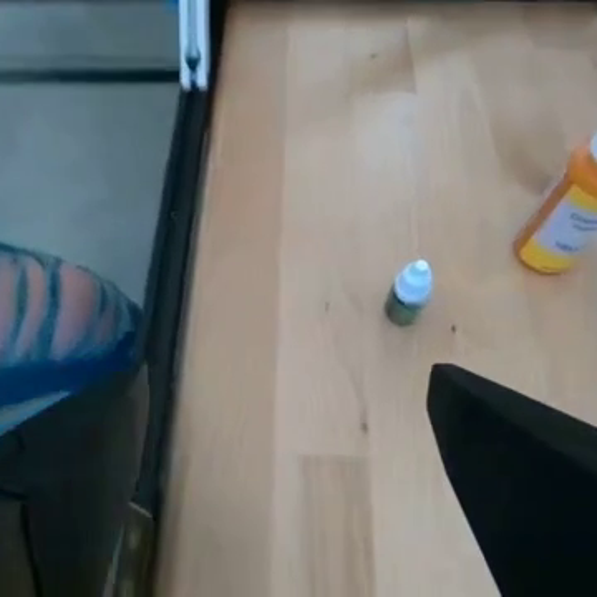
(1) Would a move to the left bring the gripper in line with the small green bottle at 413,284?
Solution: no
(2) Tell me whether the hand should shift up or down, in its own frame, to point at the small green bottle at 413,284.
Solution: down
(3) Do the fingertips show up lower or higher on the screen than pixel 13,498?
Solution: higher
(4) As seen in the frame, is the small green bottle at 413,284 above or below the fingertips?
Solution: above
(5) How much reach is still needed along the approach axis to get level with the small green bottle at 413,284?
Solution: 0.158 m
